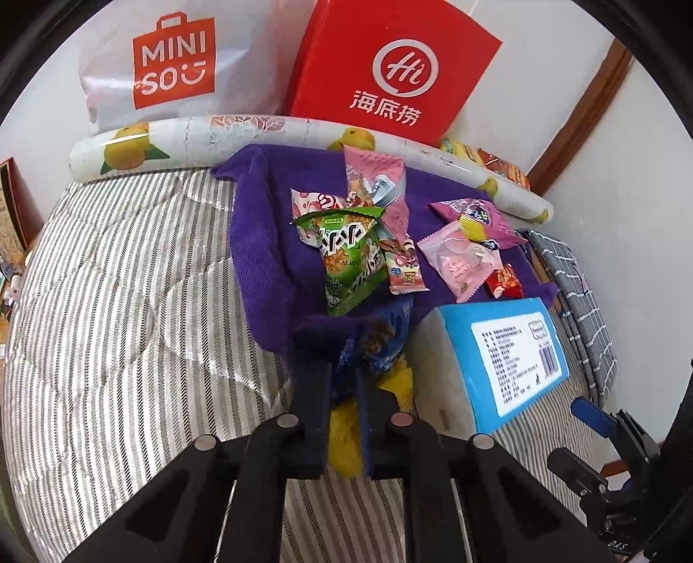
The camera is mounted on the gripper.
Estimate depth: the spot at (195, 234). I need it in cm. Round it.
Its depth is about 20 centimeters.
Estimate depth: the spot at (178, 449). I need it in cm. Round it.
About 12 centimeters.
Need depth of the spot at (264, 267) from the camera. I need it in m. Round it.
0.15 meters.
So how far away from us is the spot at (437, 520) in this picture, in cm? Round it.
About 4 centimeters.
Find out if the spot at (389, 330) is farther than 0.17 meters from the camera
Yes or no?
No.
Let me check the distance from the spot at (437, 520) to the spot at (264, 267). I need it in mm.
They're about 149 millimeters apart.
